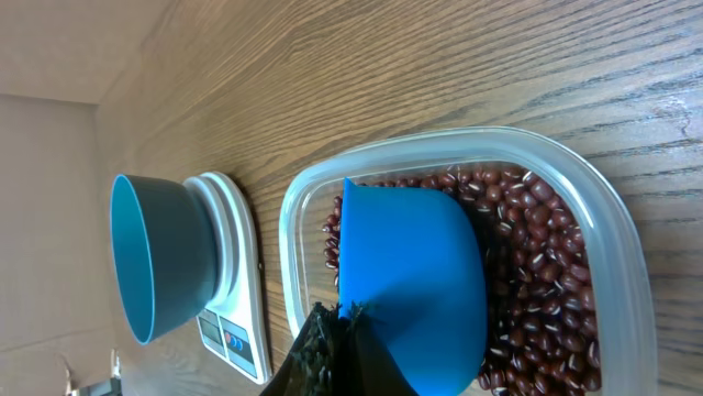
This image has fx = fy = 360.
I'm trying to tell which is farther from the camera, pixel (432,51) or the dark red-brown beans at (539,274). Pixel (432,51) is further.
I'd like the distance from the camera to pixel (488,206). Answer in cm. Around 14.4 cm.
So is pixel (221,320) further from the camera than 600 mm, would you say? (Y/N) N
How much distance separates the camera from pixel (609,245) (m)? About 0.091 m.
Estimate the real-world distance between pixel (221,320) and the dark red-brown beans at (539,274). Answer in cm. roughly 36.5 cm
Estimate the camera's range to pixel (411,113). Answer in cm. Maybe 22.0 cm.
